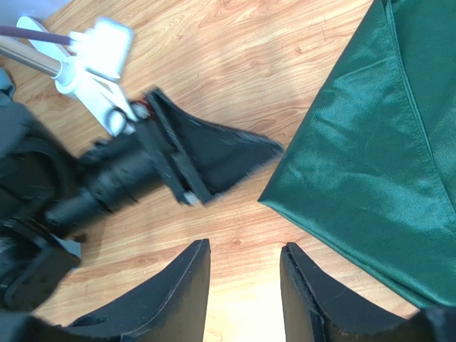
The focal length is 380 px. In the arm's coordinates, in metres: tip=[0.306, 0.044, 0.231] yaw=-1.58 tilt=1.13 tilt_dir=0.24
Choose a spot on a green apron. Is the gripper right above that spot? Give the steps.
Green apron: pixel (447, 175)
Where the gripper would land: (357, 263)
Offset right in the image: about 0.078 m
Offset up in the image: about 0.070 m
Image right, in the arm's axes = (cos(yaw), sin(yaw)) = (cos(-1.58), sin(-1.58)) = (-0.009, -1.000)
Image up, in the arm's axes = (-sin(yaw), cos(yaw)) = (1.000, -0.009)
Move = offset right * image right + offset up * image up = 0.078 * (-0.009, -1.000) + 0.070 * (1.000, -0.009) = (0.069, -0.079) m
Target = tip + move = (0.306, 0.044) + (0.069, -0.079) = (0.375, -0.035) m
Length of the move = sqrt(0.069^2 + (-0.079)^2) = 0.105 m
Lined up (within 0.02 m)? 0.105 >= 0.02, so no
